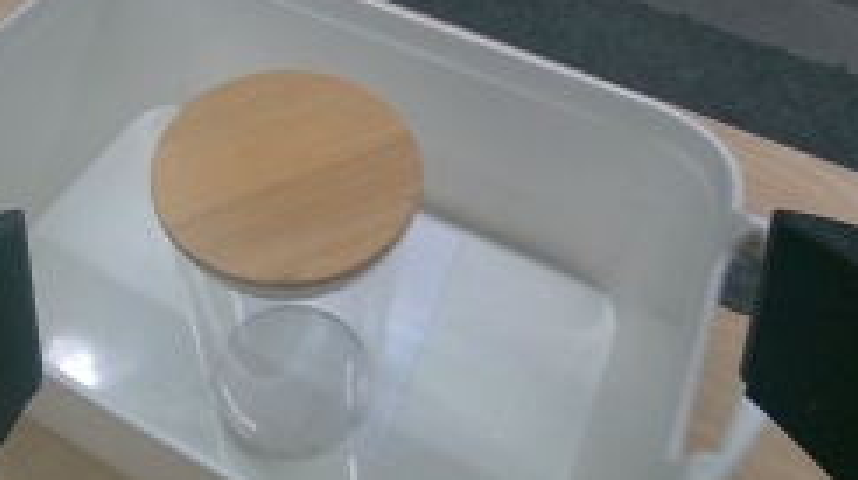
**Let's figure out how wide the round wooden lid near (x=285, y=166) is.
[a] 65 millimeters
[b] 42 millimeters**
[a]

**Determine whether the round wooden lid near (x=285, y=166) or the white tub near (x=513, y=478) is closer to the camera.
[a] the white tub
[b] the round wooden lid**
[b]

